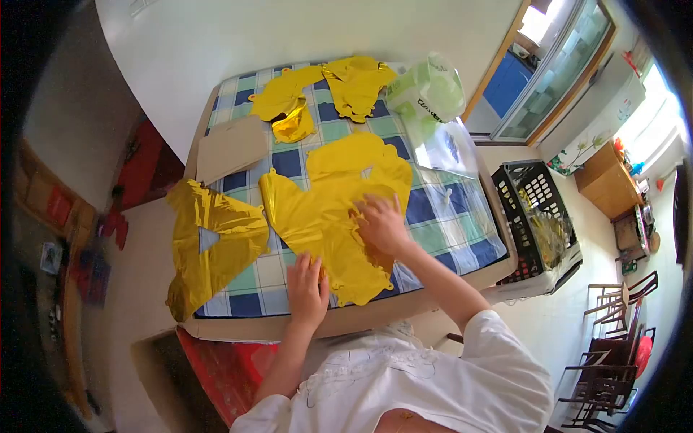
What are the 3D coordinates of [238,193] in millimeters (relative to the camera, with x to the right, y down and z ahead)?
(-285, -53, 504)

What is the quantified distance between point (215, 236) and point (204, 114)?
1.564 ft

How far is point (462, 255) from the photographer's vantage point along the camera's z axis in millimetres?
483

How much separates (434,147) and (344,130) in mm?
270

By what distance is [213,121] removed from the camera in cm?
59.5

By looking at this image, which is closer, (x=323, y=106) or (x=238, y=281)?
(x=238, y=281)

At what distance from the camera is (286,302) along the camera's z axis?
421mm

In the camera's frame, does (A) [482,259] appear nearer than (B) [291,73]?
Yes

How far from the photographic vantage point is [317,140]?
57.7 centimetres

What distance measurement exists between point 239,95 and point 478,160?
0.86m

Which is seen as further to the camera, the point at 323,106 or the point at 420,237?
the point at 323,106

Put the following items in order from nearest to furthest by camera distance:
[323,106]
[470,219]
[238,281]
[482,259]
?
[238,281], [482,259], [470,219], [323,106]

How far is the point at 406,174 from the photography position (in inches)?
22.07

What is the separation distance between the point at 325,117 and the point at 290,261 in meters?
0.42

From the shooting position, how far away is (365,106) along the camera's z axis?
65.6cm

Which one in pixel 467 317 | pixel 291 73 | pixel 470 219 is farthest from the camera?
pixel 291 73

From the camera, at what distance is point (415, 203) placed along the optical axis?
1.760 feet

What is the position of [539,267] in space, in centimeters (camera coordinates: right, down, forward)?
(56.5, 15.9, 47.6)

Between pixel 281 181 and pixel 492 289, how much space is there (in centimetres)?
83.7

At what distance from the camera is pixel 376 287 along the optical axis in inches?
17.49

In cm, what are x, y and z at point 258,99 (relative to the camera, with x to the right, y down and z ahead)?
(-32.2, -39.6, 63.8)

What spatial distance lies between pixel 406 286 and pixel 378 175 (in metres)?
0.28

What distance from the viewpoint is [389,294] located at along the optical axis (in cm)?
44.7
